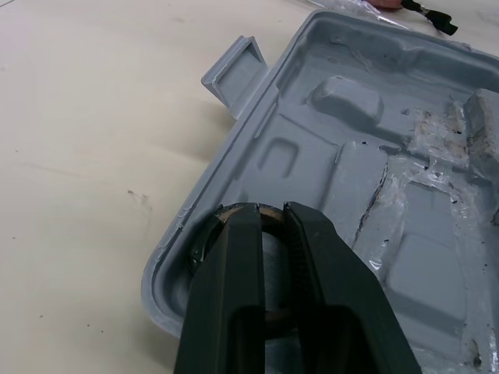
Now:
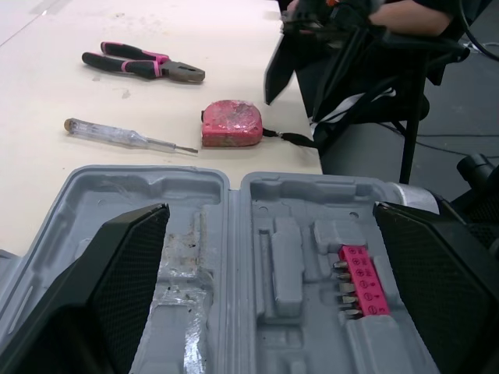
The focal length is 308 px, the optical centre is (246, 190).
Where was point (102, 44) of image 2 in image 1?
out of view
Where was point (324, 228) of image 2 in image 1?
out of view
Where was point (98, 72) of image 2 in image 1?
out of view
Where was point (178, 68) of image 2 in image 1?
out of view
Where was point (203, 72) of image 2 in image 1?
out of view
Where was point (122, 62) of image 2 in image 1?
out of view
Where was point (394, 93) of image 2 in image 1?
out of view
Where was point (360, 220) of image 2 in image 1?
out of view
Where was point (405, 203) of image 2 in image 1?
out of view
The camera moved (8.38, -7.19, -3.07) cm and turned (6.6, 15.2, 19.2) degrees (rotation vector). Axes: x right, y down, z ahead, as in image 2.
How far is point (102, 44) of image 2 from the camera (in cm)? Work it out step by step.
In image 1: out of view, so can't triangulate
Depth ~ 39.0 cm
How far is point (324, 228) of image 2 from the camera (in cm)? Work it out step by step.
In image 1: out of view, so can't triangulate
Depth ~ 21.1 cm
